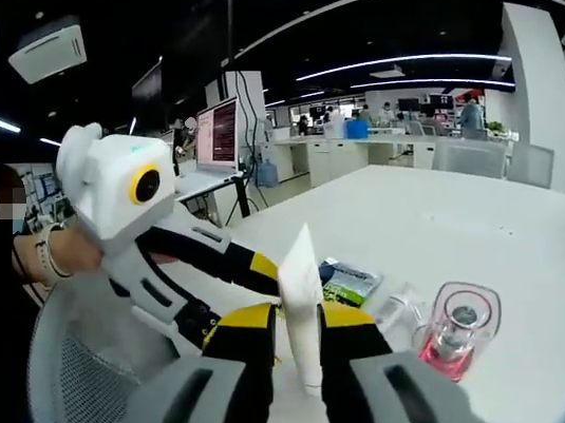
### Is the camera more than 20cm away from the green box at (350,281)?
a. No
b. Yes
b

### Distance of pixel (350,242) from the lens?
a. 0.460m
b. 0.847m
a

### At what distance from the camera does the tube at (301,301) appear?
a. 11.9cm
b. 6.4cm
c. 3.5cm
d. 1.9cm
a

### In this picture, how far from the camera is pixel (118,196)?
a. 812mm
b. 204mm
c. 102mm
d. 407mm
c

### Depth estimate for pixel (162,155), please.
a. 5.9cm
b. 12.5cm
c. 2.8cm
b

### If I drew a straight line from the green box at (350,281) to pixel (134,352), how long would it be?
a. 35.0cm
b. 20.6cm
a

